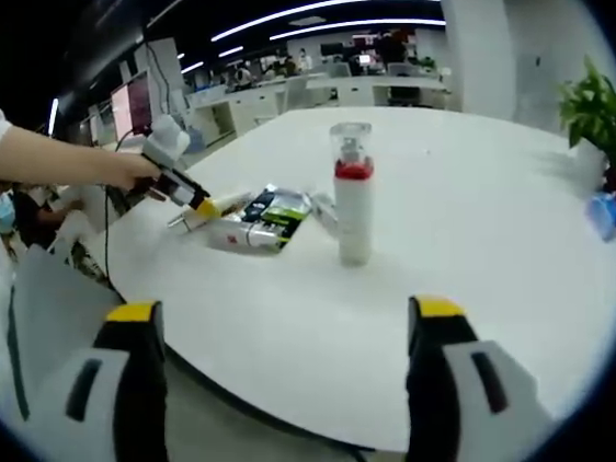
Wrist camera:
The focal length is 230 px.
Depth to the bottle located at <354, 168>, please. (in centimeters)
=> Approximately 21.3 centimeters.
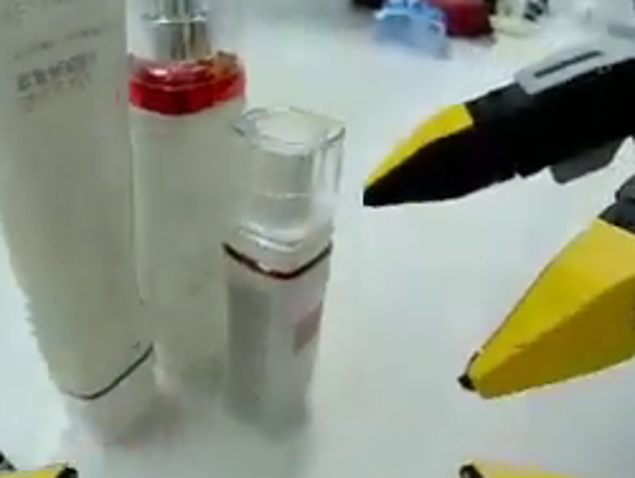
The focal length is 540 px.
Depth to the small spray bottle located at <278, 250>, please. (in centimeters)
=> Approximately 15.4 centimeters.
